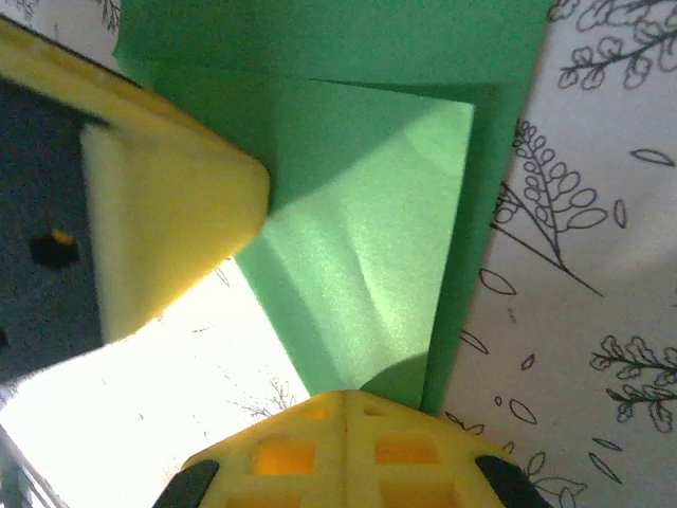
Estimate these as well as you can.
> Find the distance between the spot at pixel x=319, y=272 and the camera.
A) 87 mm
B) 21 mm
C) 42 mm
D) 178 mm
A
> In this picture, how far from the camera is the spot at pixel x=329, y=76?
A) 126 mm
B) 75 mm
B
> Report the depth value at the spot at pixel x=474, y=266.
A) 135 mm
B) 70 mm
B
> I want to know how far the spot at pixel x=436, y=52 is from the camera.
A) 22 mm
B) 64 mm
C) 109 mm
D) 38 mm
B
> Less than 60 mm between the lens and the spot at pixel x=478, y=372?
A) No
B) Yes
A
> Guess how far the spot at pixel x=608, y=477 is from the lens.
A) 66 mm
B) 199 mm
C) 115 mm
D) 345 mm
A
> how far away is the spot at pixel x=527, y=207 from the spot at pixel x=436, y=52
28 mm.
